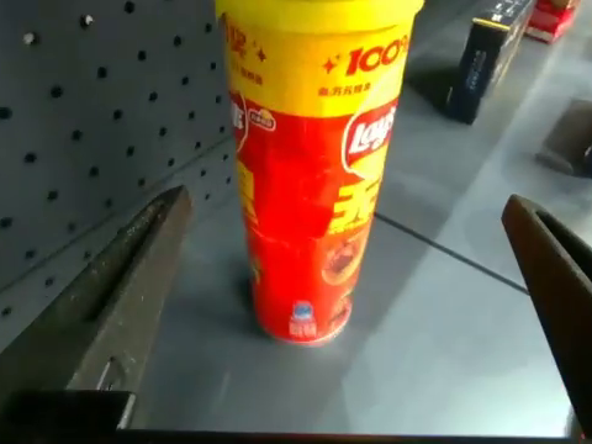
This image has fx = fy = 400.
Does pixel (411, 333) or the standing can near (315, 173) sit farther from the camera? The more distant is pixel (411, 333).
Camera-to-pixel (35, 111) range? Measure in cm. About 19.3 cm.
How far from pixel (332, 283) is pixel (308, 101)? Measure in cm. approx 10.9 cm
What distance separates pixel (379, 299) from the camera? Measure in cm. That's 28.0 cm.
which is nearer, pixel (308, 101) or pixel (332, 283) That's pixel (308, 101).
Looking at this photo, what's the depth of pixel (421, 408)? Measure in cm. Roughly 22.9 cm from the viewpoint.
